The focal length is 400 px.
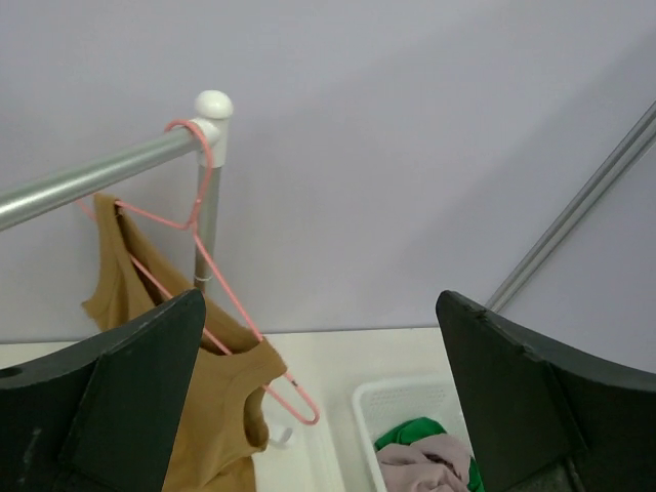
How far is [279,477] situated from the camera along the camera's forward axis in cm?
62.7

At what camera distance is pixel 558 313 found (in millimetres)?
815

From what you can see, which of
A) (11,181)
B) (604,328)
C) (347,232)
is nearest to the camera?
(11,181)

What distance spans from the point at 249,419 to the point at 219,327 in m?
0.132

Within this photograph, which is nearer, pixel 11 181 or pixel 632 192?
pixel 11 181

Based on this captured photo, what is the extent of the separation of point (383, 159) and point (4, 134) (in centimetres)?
45.8

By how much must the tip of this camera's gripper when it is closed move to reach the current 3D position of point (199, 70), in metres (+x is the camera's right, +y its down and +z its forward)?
(-0.140, -0.215, 0.282)

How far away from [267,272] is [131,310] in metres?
0.237

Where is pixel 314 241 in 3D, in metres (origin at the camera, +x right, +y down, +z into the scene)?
(-0.026, -0.014, 0.668)

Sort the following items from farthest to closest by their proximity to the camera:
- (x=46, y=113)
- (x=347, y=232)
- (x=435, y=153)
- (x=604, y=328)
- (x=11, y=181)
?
1. (x=604, y=328)
2. (x=347, y=232)
3. (x=435, y=153)
4. (x=11, y=181)
5. (x=46, y=113)

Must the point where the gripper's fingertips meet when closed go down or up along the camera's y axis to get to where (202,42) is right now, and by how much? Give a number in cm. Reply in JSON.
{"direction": "up", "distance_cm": 23.6}

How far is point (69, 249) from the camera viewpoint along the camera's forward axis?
0.553m

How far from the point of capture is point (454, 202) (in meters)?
0.687

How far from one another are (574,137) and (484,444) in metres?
0.691

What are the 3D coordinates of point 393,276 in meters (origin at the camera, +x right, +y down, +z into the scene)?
(0.126, 0.053, 0.793)

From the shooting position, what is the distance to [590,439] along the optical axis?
0.066m

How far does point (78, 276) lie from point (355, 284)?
466 mm

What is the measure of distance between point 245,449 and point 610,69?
72.5 centimetres

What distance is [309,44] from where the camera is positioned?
0.443 meters

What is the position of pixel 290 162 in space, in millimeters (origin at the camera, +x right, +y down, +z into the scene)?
(-53, -119, 546)

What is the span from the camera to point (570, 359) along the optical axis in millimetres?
84

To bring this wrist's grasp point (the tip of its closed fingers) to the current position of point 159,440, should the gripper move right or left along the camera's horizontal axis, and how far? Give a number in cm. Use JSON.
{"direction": "left", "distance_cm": 4.5}

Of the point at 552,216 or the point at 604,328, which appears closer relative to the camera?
the point at 604,328

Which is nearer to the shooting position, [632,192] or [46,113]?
[46,113]

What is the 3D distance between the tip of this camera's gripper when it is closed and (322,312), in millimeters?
678

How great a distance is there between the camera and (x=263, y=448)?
1.654ft

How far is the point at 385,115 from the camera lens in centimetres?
53.2
